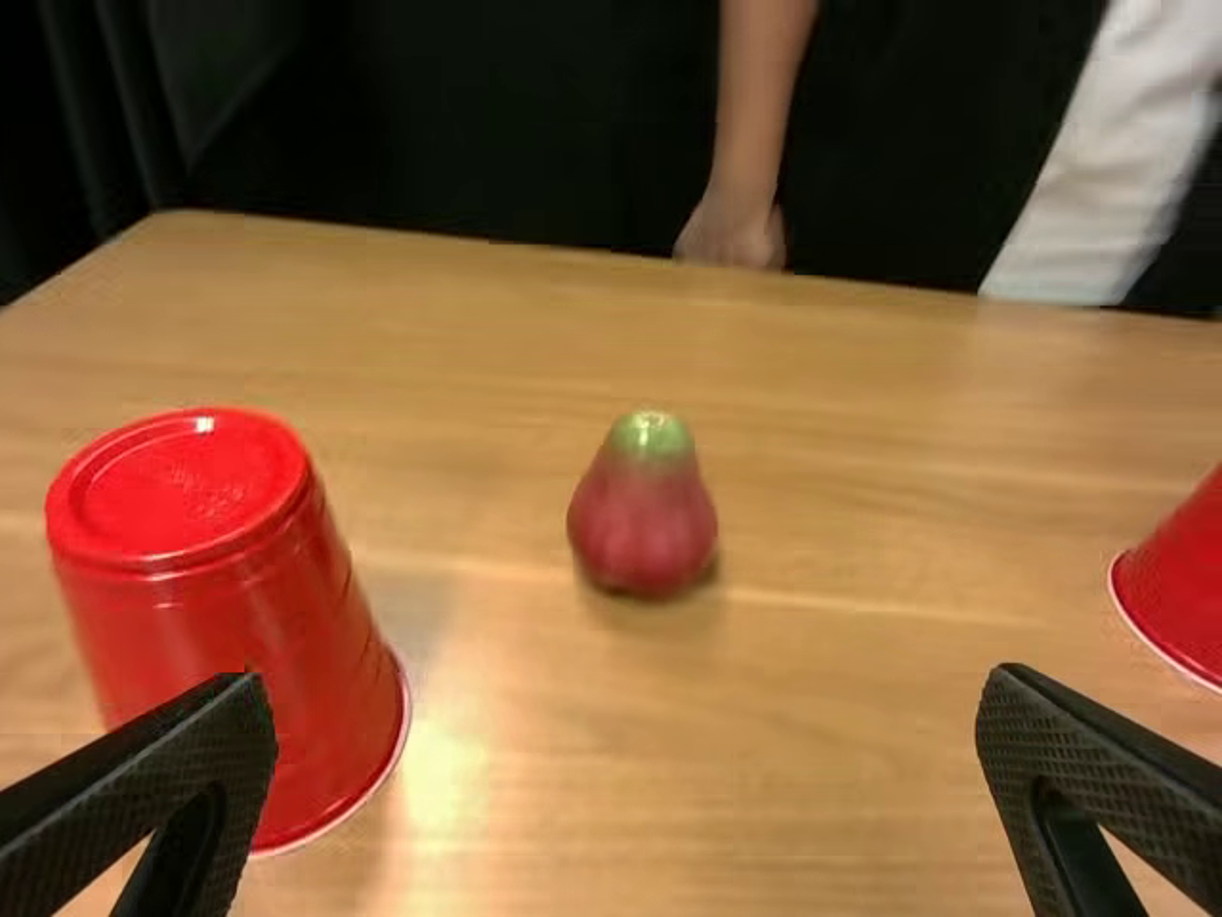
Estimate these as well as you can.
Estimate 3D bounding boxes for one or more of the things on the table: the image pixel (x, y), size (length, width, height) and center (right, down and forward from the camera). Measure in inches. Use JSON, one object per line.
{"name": "red rose apple", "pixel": [642, 522], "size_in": [2.4, 1.2, 3.1], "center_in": [0.5, 1.0, 11.9]}

